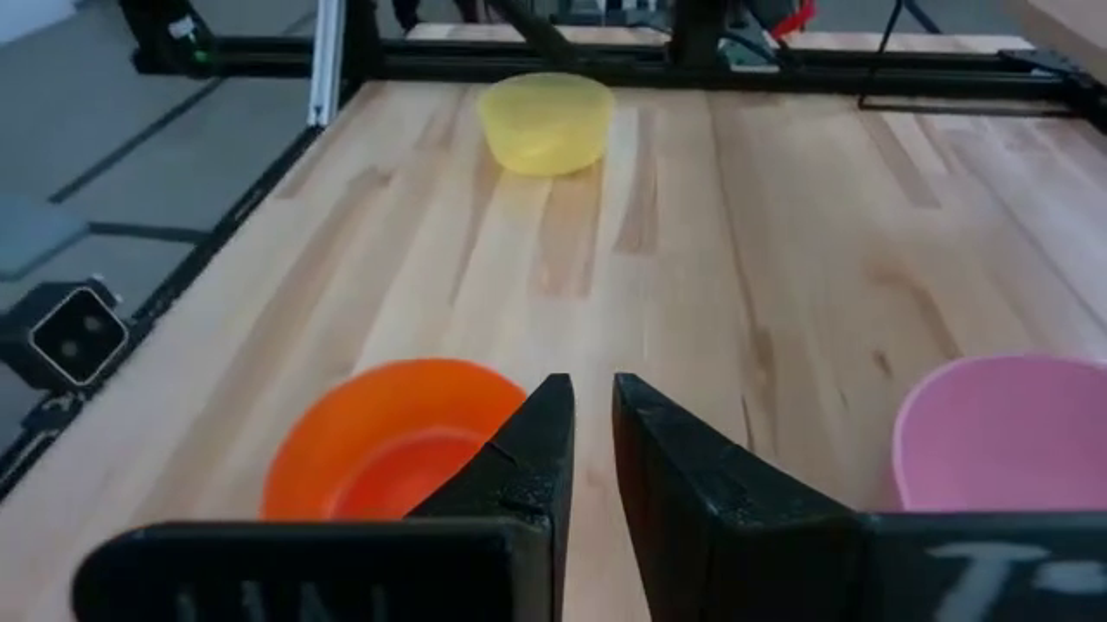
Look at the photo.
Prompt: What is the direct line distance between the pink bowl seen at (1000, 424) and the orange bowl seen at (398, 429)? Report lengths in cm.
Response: Around 26.2 centimetres, point to point.

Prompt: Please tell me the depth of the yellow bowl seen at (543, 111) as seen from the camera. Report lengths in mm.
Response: Depth: 513 millimetres.

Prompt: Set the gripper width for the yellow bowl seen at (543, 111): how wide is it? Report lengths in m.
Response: About 0.104 metres, judging by the image.

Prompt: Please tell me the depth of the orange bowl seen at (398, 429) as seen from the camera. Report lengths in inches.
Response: Its depth is about 11.2 inches.

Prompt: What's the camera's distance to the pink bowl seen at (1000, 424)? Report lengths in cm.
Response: Depth: 21.9 centimetres.

